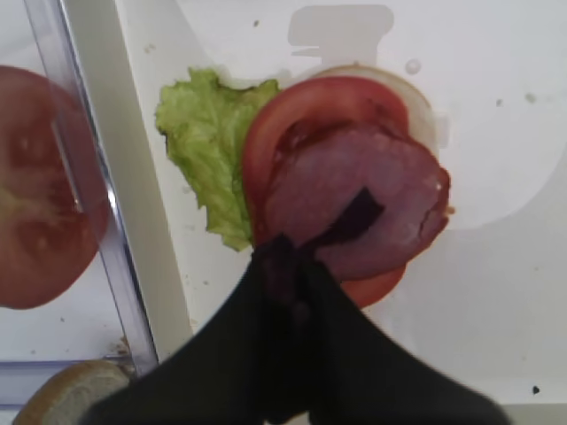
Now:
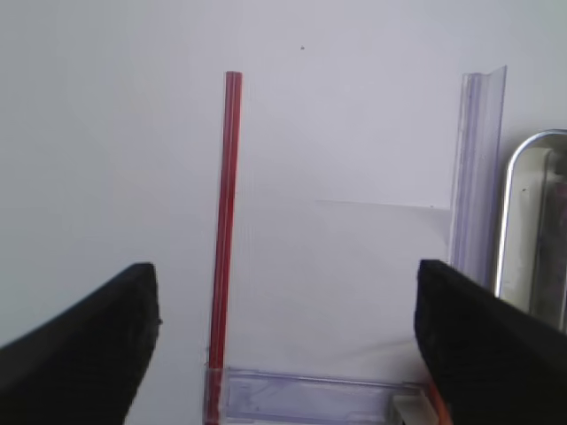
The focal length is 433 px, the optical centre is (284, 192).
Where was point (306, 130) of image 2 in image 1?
out of view
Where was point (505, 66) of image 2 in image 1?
out of view
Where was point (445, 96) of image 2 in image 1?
out of view
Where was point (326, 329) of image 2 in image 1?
out of view
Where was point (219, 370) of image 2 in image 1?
out of view
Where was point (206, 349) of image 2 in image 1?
out of view
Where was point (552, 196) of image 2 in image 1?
out of view
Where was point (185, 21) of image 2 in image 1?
out of view
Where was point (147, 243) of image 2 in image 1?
out of view
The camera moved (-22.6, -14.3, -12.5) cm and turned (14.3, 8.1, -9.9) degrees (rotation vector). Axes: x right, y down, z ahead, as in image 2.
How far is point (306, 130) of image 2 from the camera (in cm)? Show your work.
Same point in image 1: out of view, so can't triangulate
Depth by eye ≈ 29.9 cm
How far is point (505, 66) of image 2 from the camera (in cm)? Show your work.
Same point in image 1: out of view, so can't triangulate
Depth by eye ≈ 29.2 cm
